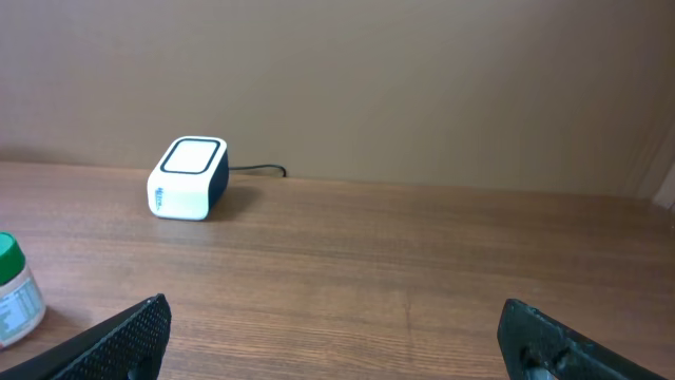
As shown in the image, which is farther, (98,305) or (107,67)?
(107,67)

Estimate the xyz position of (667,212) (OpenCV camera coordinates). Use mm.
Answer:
(573, 41, 585)

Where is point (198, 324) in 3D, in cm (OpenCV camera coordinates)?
(-12.8, 12.9, 32.2)

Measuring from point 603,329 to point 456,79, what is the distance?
1.296 ft

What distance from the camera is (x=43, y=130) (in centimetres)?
63.8

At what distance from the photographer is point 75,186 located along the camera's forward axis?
1.894ft

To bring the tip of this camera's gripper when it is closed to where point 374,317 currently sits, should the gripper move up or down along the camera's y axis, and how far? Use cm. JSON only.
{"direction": "down", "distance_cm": 9.3}

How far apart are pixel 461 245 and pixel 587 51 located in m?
0.375

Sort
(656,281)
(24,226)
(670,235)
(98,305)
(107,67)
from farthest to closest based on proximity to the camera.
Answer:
(107,67) > (670,235) > (24,226) > (656,281) > (98,305)

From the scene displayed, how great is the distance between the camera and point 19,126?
638 mm

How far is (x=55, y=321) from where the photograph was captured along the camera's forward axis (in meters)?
0.319

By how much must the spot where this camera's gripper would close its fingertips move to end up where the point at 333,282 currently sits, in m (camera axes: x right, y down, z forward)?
(0.000, 0.071, 0.291)

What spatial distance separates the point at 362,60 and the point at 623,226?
0.489 m

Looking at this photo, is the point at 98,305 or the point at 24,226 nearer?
the point at 98,305

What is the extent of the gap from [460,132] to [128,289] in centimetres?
54.0

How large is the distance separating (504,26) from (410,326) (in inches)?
18.38

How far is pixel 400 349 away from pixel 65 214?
0.500 metres

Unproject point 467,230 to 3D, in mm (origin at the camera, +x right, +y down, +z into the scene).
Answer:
(195, 61, 500)

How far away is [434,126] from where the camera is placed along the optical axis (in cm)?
59.5

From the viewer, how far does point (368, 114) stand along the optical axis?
59.3 centimetres

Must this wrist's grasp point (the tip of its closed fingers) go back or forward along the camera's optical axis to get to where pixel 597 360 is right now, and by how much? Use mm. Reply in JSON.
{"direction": "back", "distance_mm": 33}

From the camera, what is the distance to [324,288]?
376mm

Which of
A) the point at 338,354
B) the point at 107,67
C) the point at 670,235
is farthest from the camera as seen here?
the point at 107,67

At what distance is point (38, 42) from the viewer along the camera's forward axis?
1.869 ft

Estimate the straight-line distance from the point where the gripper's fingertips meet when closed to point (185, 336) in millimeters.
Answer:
272

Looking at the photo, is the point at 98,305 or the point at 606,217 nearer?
the point at 98,305

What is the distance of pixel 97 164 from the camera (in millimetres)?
663
